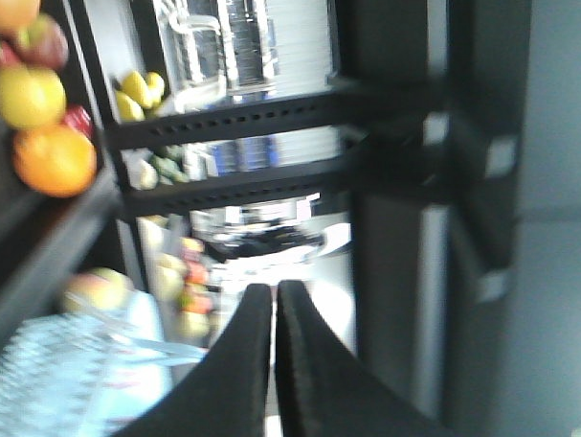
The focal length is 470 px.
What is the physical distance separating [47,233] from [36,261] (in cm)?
5.8

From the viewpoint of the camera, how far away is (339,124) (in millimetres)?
794

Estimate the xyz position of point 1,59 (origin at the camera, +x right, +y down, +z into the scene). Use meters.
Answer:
(-0.349, -0.191, 0.557)

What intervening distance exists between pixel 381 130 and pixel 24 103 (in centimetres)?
51.5

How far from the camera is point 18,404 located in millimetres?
427

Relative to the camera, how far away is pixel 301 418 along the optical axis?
2.74 inches

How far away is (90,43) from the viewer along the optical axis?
0.76m

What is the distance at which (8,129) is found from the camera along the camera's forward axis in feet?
1.92

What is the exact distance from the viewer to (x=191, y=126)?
0.79 meters

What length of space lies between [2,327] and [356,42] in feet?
2.10

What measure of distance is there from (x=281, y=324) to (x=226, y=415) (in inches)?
1.61

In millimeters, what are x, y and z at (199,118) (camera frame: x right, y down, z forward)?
(-153, -168, 785)

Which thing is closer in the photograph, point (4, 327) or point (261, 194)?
point (4, 327)

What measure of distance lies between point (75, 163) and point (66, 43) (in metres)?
0.19

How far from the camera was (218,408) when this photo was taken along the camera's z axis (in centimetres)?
6.8

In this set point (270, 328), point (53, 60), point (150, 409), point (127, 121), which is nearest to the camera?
point (150, 409)

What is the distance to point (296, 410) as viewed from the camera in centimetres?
7.8

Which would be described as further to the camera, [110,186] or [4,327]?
[110,186]

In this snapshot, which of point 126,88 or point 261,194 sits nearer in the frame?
point 261,194

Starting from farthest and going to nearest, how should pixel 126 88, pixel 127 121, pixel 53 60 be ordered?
pixel 126 88
pixel 127 121
pixel 53 60

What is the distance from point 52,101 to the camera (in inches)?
23.29

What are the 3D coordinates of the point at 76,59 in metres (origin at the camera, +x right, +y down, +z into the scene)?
(-0.324, -0.240, 0.702)
